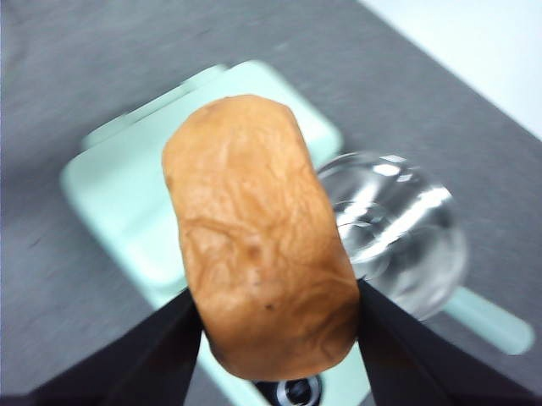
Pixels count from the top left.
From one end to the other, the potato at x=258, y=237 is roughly 87 mm.
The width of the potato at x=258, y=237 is 45 mm.
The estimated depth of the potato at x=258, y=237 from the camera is 103 mm.
